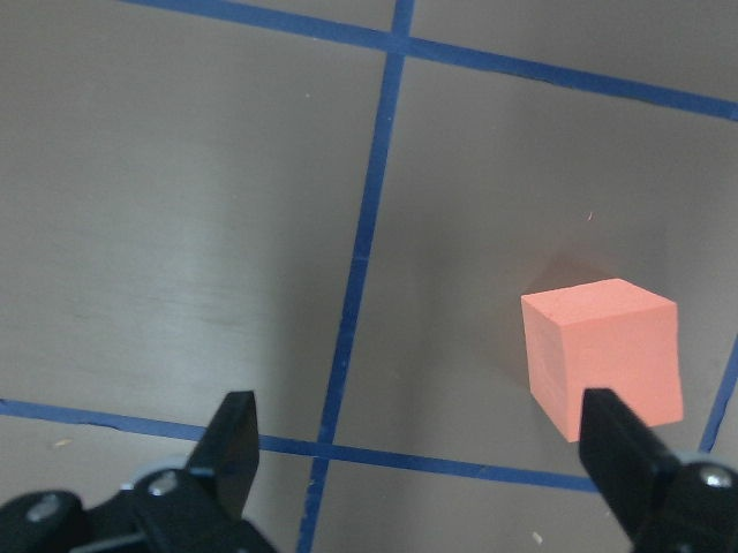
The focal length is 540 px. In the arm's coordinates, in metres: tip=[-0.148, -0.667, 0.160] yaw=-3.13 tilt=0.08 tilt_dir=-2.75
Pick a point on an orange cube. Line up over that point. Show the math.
Orange cube: at (605, 333)
Going straight down, the gripper lands at: (384, 292)
Offset right in the picture ≈ 0.106 m
Offset up in the picture ≈ -0.010 m
Picture right, in the arm's axes = (cos(yaw), sin(yaw)) = (cos(-3.13), sin(-3.13)) = (-1.000, -0.012)
Picture up, in the arm's axes = (-sin(yaw), cos(yaw)) = (0.012, -1.000)
Move = offset right · picture right + offset up · picture up = 0.106 · (-1.000, -0.012) + (-0.010) · (0.012, -1.000) = (-0.106, 0.009) m
Target = tip + move = (-0.148, -0.667) + (-0.106, 0.009) = (-0.254, -0.658) m
Distance to move = √((-0.106)² + 0.009²) = 0.106 m
Already lined up (within 0.02 m)? 0.106 ≥ 0.02, so no
